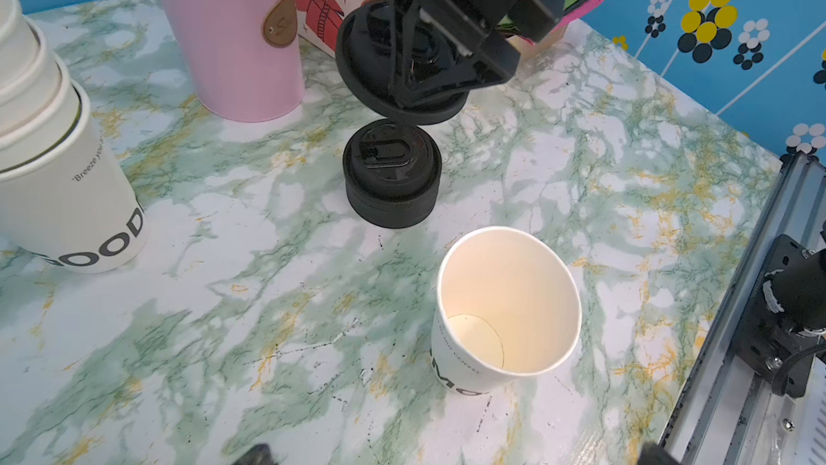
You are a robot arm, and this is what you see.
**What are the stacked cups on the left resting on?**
The marble-patterned surface

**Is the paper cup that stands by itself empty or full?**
Empty

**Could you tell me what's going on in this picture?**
A marble-patterned surface holds paper cups, a small black cylindrical object and a pink container, with black robotic-looking parts reaching in from the top.

**Does the takeout coffee cup near [507, 310] appear on the right-hand side relative to the gripper?**
yes

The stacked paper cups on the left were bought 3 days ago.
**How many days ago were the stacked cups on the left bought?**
The stacked cups on the left were bought 3 days ago.

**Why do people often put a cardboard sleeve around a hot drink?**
It helps protect their fingers from the heat.

